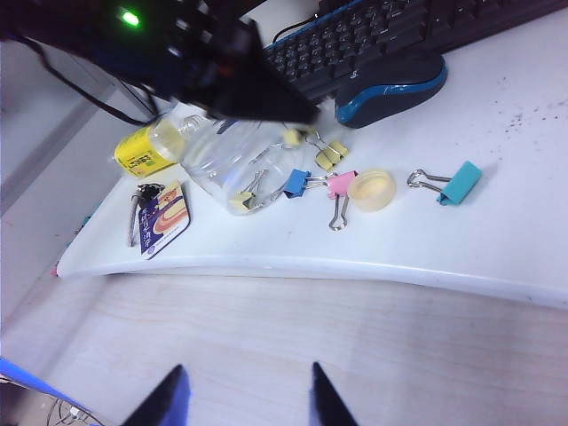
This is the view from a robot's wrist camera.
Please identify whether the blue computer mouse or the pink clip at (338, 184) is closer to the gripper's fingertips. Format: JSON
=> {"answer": "pink clip"}
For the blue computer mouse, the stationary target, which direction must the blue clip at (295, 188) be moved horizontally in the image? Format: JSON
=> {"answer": "right"}
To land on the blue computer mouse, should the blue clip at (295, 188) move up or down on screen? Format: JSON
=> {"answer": "up"}
